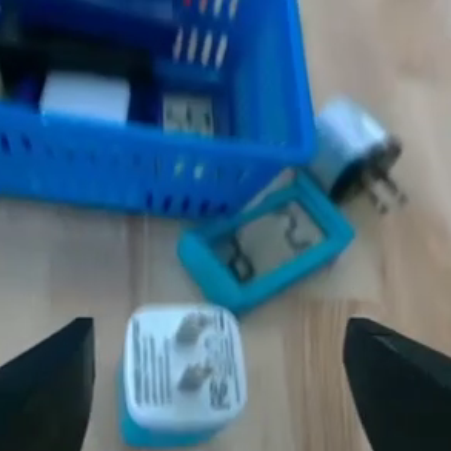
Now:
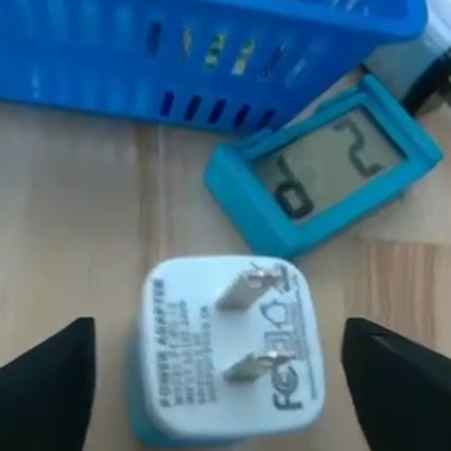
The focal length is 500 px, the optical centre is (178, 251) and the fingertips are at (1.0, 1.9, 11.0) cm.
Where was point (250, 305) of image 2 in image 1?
[196, 338]
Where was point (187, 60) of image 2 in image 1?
[159, 172]
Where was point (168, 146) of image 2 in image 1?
[151, 229]
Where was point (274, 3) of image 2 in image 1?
[214, 142]
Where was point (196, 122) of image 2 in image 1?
[171, 212]
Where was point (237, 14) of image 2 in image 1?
[189, 149]
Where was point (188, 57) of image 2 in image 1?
[160, 171]
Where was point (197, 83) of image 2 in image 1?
[169, 186]
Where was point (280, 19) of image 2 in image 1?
[219, 151]
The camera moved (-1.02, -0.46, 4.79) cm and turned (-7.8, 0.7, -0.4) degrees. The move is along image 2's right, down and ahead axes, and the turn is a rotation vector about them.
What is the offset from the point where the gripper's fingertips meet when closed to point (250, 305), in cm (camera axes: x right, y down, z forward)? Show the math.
Same point in image 1: (196, 338)
Lens distortion: small
Corrected for the turn = (196, 338) rotated by (7.8, -0.7, 0.4) degrees = (189, 269)
Parallax in x = 189 - 250 = -61 px
Pixels from centre = 189 - 178 = 11 px
Depth = (focal length * move right - pixels from centre * move ahead) / parallax = (500 * (-1.02) - 11 * 4.79) / (-61) = (-510 - 52.69) / (-61) = -562.69 / (-61) = 9.2 cm
Right of the camera = (x - centre x) * depth / focal length = (250 - 178) * 9.2 / 500 = 1.3 cm
Down from the camera = (y - centre y) * depth / focal length = (305 - 251) * 9.2 / 500 = 1.0 cm
Offset = (right, down, depth) - fingertips = (1.3, 1.0, 9.2) - (1.0, 1.9, 11.0) = (0.3, -0.9, -1.8) cm
Between the fingers? maybe
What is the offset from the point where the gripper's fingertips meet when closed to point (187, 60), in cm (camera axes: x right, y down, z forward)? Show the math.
Same point in image 1: (159, 172)
Lens distortion: small
Corrected for the turn = (159, 172) rotated by (7.8, -0.7, 0.4) degrees = (153, 100)
Parallax in y = 100 - 60 = 40 px
Pixels from centre = 100 - 251 = -151 px
Depth = (focal length * move down - pixels from centre * move ahead) / parallax = (500 * (-0.46) - (-151) * 4.79) / 40 = (-230 - (-723.29)) / 40 = 493.29 / 40 = 12.3 cm
Right of the camera = (x - centre x) * depth / focal length = (187 - 178) * 12.3 / 500 = 0.2 cm
Down from the camera = (y - centre y) * depth / focal length = (60 - 251) * 12.3 / 500 = -4.7 cm
Offset = (right, down, depth) - fingertips = (0.2, -4.7, 12.3) - (1.0, 1.9, 11.0) = (-0.8, -6.6, 1.3) cm
Between the fingers? no
